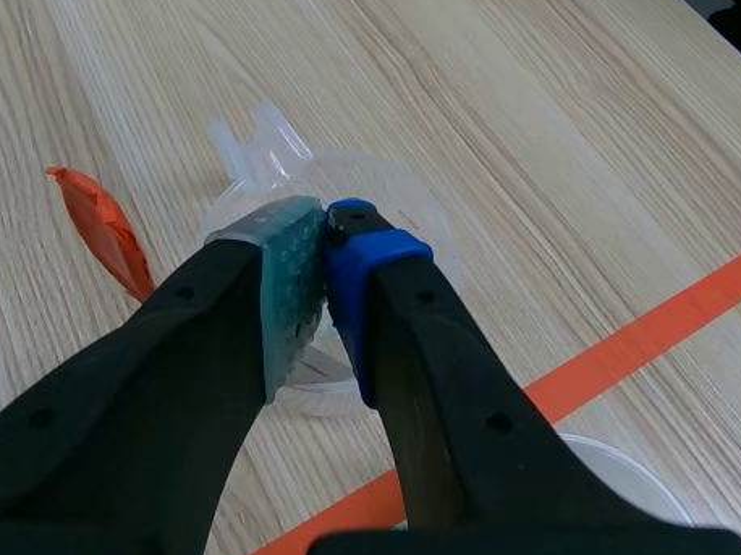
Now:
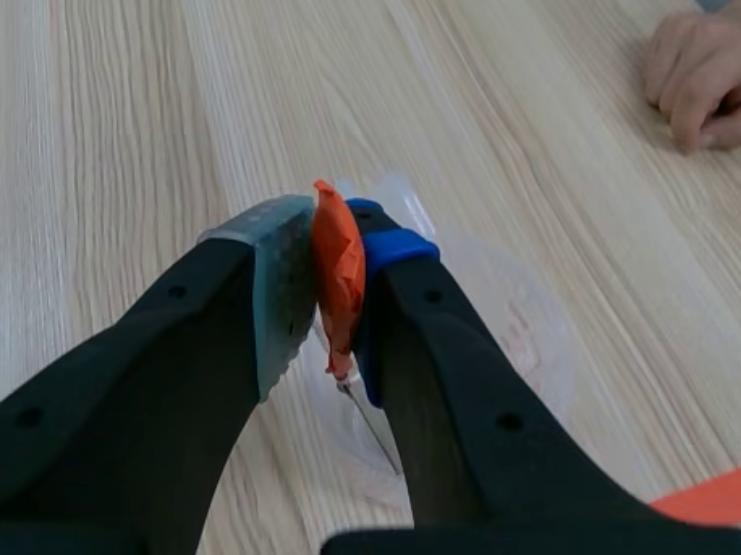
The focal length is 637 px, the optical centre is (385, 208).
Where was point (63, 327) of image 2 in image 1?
out of view
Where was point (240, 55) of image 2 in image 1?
[104, 11]
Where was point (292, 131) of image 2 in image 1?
[171, 80]
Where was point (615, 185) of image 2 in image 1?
[499, 78]
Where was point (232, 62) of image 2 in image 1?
[96, 19]
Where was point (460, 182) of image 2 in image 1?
[348, 101]
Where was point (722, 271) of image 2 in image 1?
[607, 143]
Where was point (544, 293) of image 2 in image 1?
[443, 194]
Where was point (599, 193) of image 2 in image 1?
[485, 89]
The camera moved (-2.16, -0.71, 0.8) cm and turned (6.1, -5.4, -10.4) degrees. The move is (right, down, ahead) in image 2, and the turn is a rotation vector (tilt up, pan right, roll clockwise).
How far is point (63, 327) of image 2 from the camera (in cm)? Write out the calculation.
Same point in image 1: out of view, so can't triangulate
Estimated depth ≈ 28.9 cm
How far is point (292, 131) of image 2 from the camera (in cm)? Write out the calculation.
Same point in image 1: (171, 80)
Lens distortion: small
With the camera's turn undone = (171, 80) rotated by (-6.1, 5.4, 10.4) degrees = (258, 122)
Disparity in x = 258 - 292 = -34 px
Pixels from centre = 258 - 385 = -127 px
Depth = (focal length × move right - pixels from centre × move ahead) / disparity = (637 × (-2.16) - (-127) × 0.8) / (-34) = (-1375.92 - (-101.6)) / (-34) = -1274.32 / (-34) = 37.5 cm
